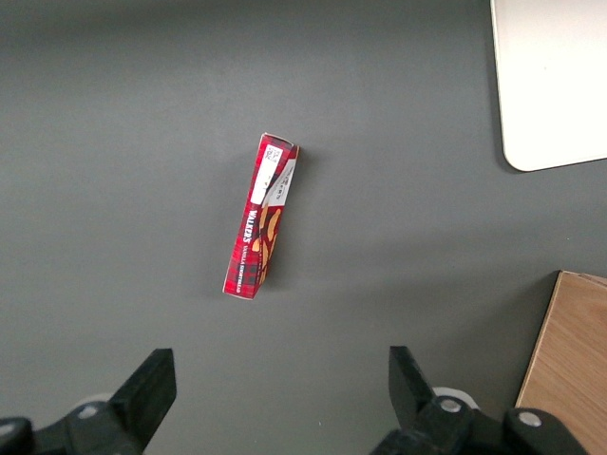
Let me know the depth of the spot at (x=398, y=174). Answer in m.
around 0.541 m

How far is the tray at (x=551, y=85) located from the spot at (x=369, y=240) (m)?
around 0.329 m

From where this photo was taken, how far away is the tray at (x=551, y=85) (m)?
around 0.502 m

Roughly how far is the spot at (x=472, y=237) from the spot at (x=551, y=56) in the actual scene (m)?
around 0.266 m

